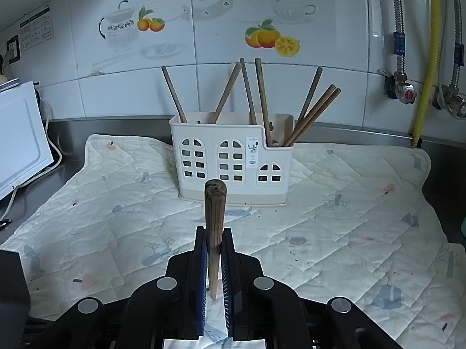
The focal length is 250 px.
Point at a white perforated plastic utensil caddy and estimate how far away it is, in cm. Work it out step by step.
Pixel: (227, 150)
Opposite edges: (175, 157), (291, 159)
Span in pixels = √((291 − 175)² + (159 − 157)²) = 116 px
Real span ≈ 18.6 cm
Distance from the camera = focal length × real span ÷ span in pixels = 250 × 18.6 ÷ 116 = 40.1 cm
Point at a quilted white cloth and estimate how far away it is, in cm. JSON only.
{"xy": [358, 232], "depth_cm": 33.4}
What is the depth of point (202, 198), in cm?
43.4
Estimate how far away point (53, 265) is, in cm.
30.6
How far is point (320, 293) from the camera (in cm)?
25.5
